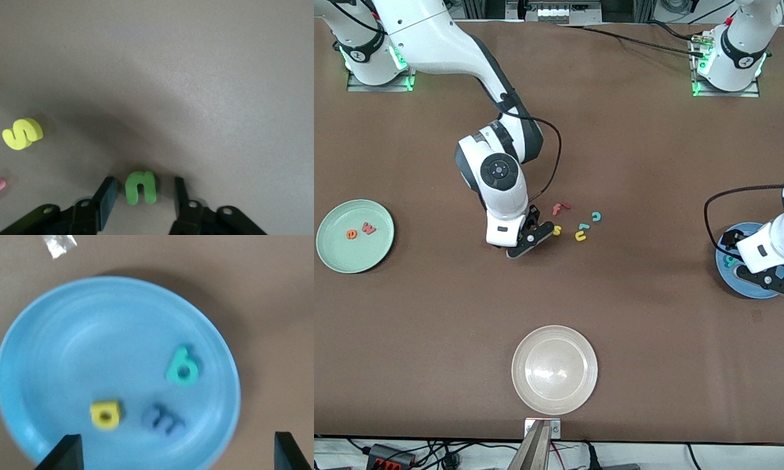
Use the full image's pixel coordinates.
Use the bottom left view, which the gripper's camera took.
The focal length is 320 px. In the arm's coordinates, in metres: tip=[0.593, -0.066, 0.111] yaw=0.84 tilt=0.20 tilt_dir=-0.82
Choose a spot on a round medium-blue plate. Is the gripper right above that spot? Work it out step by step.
Round medium-blue plate: at (48, 355)
Spot straight below the gripper: (190, 353)
Error right in the image ≈ -0.120 m
Error up in the image ≈ 0.000 m
Image right, in the arm's axes = (cos(yaw), sin(yaw)) = (cos(0.84), sin(0.84)) = (0.667, 0.745)
Image up, in the arm's axes = (-sin(yaw), cos(yaw)) = (-0.745, 0.667)
Move = error right × image right + error up × image up = -0.120 × (0.667, 0.745) + 0.000 × (-0.745, 0.667) = (-0.080, -0.089) m
Goal = tip + move = (0.593, -0.066) + (-0.080, -0.089) = (0.513, -0.155) m
Distance to move = √((-0.080)² + (-0.089)²) = 0.120 m
Lined up (within 0.02 m)? 0.120 ≥ 0.02, so no
